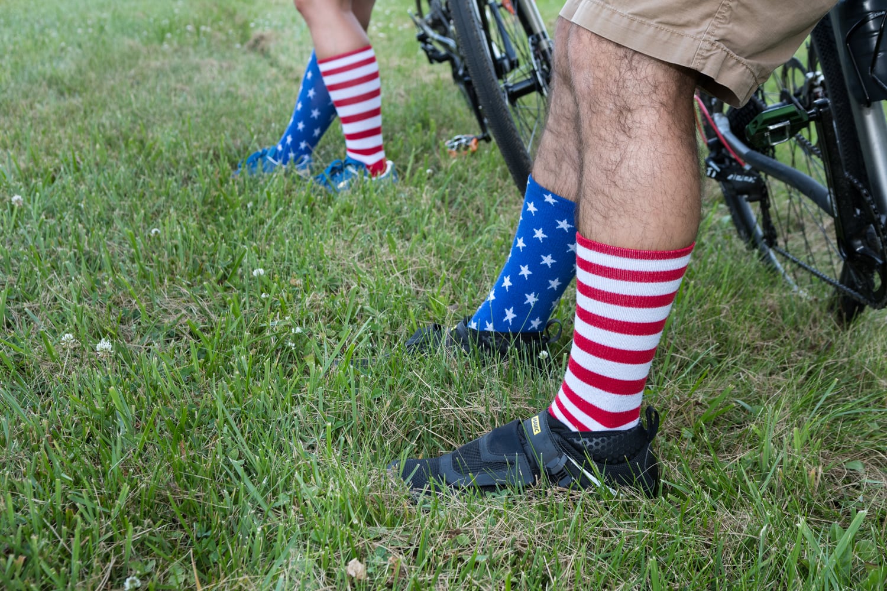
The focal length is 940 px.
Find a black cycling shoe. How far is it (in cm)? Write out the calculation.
Position in the image: (540, 457)
Edge pixels: (388, 468), (652, 452)
Apparent size = √((652 − 388)² + (468 − 452)²) = 264 px
Physical size ≈ 29.6 cm
Depth = focal length × physical size / apparent size = 940 × 29.6 / 264 = 105.4 cm
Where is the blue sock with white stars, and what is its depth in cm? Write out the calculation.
Position in the image: (532, 266)
Edge pixels: (507, 331), (560, 197)
Apparent size = √((560 − 507)² + (331 − 197)²) = 144 px
Physical size ≈ 18.8 cm
Depth = focal length × physical size / apparent size = 940 × 18.8 / 144 = 122.7 cm
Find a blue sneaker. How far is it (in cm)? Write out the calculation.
Position in the image: (351, 175)
Edge pixels: (314, 178), (397, 171)
Apparent size = √((397 − 314)² + (178 − 171)²) = 83 px
Physical size ≈ 15.9 cm
Depth = focal length × physical size / apparent size = 940 × 15.9 / 83 = 180.1 cm
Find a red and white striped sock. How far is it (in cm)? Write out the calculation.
Position in the image: (615, 332)
Edge pixels: (587, 429), (638, 251)
Apparent size = √((638 − 587)² + (429 − 251)²) = 185 px
Physical size ≈ 19.8 cm
Depth = focal length × physical size / apparent size = 940 × 19.8 / 185 = 100.6 cm
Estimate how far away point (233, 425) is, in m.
1.077
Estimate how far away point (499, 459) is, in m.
1.070
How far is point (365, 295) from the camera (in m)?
1.400
